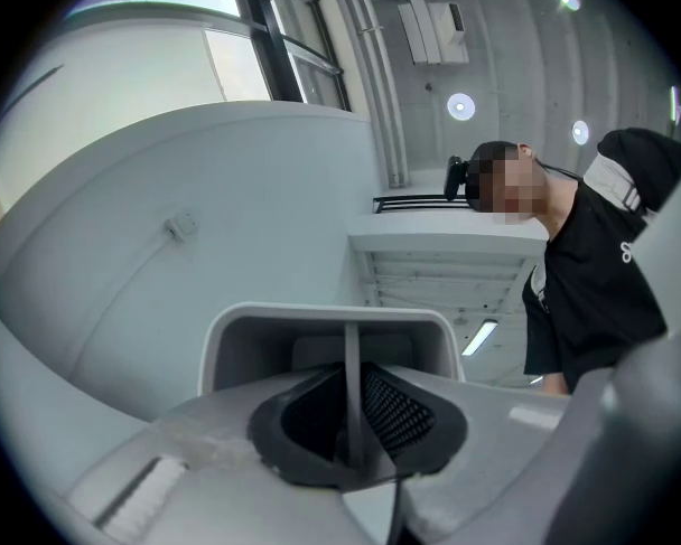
i need the depth for pixel (409, 128)
Tell me briefly. Depth: 2.37 metres.
i need the depth for pixel (484, 255)
Tell me briefly. Depth: 1.47 metres.
i need the depth for pixel (333, 255)
Tell me briefly. Depth: 1.36 metres.
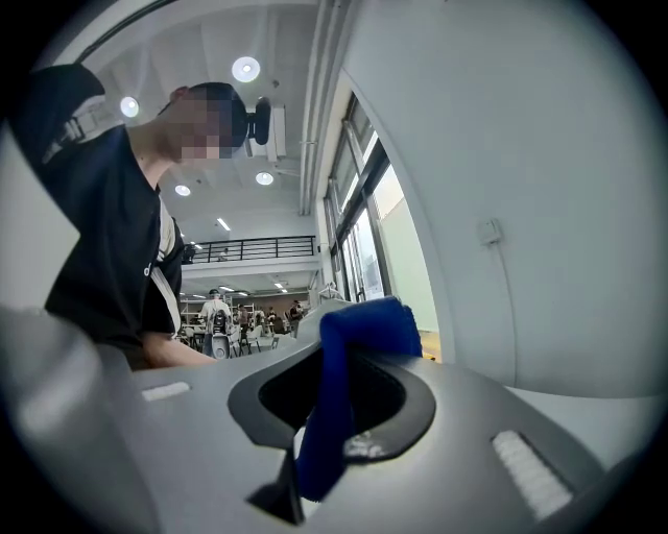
i need the depth for pixel (236, 233)
Tell me briefly. Depth: 4.97 metres.
i need the depth for pixel (193, 288)
Tell me briefly. Depth: 5.10 metres.
i need the depth for pixel (262, 280)
Tell me briefly. Depth: 5.65 metres.
